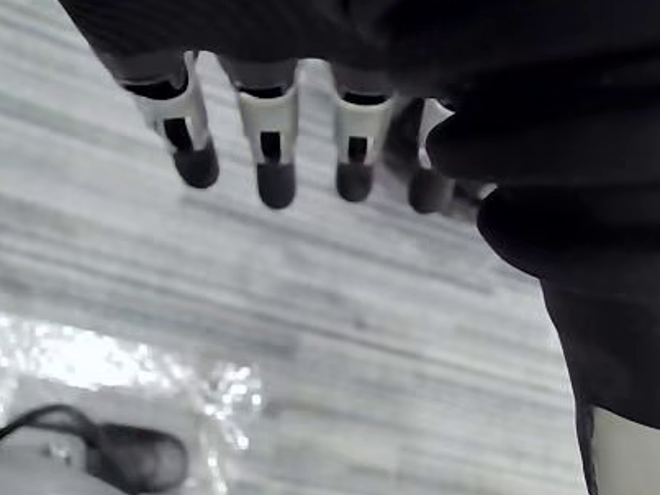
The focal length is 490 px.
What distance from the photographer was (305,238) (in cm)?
64.2

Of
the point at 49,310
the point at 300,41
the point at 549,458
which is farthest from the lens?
the point at 549,458

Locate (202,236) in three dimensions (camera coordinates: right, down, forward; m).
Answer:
(-0.155, -0.012, 0.603)

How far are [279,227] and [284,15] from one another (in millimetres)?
548

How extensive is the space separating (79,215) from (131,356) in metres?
0.172

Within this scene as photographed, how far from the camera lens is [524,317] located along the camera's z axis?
713 mm

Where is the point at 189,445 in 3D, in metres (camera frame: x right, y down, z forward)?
(-0.161, 0.227, 0.551)

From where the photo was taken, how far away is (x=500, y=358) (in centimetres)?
68.8

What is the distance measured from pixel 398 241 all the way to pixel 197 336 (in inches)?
11.55

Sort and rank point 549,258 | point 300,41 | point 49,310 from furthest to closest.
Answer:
point 49,310
point 300,41
point 549,258

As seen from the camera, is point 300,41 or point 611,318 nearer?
point 611,318

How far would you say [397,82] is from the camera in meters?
0.069

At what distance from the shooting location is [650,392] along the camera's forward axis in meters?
0.065

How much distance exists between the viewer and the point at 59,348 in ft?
1.751

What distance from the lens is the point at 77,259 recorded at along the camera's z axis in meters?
0.557

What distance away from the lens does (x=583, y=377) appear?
73 millimetres

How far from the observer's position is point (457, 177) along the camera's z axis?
0.240 ft

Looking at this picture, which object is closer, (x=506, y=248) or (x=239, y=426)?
(x=506, y=248)

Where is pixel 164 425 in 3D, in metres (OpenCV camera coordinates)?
(-0.188, 0.203, 0.548)

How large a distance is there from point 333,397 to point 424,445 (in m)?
0.140

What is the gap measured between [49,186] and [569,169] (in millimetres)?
618

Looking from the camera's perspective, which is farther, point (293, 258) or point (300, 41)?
point (293, 258)

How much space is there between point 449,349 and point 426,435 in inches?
4.61
